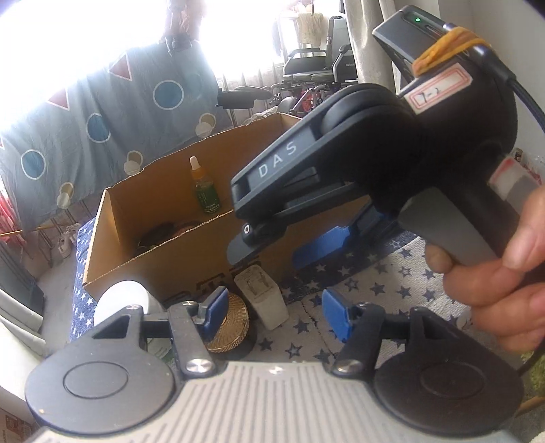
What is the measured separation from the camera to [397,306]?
0.23m

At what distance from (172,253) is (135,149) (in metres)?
1.78

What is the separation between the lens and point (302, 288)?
0.27 m

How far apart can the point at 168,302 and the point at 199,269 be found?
49mm

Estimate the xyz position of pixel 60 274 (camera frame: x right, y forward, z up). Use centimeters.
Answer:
(-140.6, 121.4, -27.4)

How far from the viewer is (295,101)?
1.27m

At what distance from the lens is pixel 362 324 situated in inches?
3.27

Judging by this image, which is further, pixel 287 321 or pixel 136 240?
pixel 136 240

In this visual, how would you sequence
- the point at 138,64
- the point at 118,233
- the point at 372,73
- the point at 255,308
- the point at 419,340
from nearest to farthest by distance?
the point at 419,340 → the point at 255,308 → the point at 118,233 → the point at 372,73 → the point at 138,64

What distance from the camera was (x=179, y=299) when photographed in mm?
225

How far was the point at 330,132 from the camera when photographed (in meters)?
0.09

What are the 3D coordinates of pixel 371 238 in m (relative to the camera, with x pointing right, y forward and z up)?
(0.070, 0.178, -0.004)

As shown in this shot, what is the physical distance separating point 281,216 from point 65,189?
6.574 feet

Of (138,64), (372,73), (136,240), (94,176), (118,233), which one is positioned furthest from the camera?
(94,176)

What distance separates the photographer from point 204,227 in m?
0.20

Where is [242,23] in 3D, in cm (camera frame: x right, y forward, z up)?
(-25.4, 144.0, 159.6)

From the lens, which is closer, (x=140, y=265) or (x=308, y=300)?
(x=140, y=265)

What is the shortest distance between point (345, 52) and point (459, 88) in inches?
58.05

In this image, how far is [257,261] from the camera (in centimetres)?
24.7

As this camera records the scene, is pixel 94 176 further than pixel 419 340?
Yes

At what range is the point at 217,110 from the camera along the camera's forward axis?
1.76m

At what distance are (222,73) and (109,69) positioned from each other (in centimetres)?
86.3

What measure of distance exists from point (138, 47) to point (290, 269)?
186.3 cm
